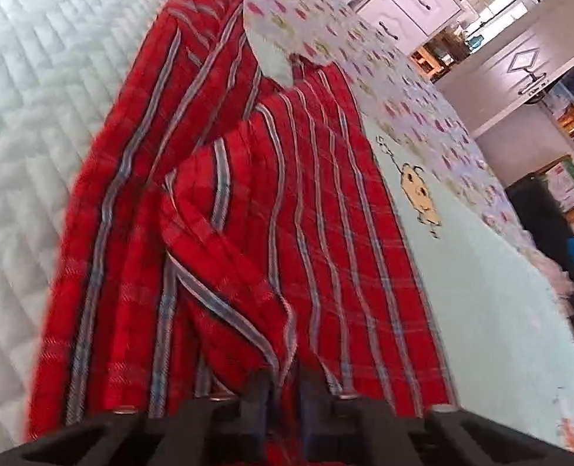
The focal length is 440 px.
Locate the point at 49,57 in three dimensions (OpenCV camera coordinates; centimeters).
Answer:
(-13.2, -10.1, 20.7)

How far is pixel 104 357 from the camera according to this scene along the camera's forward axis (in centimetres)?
13.4

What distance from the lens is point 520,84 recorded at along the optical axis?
2212mm

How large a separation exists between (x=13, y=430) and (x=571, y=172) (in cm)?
240.3

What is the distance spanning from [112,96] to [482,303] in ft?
1.442

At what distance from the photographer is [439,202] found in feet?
1.854

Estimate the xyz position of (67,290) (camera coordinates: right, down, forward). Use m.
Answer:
(-0.077, 0.019, 0.140)

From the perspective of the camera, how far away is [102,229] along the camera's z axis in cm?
16.4

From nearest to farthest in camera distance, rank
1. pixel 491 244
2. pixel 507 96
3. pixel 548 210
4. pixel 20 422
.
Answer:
pixel 20 422, pixel 491 244, pixel 548 210, pixel 507 96

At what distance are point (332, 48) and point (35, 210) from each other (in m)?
0.608

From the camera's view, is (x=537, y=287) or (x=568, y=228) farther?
(x=568, y=228)

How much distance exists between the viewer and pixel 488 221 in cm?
78.1

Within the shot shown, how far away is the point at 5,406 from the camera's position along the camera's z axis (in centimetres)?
11.0

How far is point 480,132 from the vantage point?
7.589ft

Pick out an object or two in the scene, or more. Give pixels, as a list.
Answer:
- red plaid garment (292, 203)

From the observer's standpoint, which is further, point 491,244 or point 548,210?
point 548,210

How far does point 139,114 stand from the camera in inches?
8.52

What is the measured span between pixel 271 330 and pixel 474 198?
75.1cm
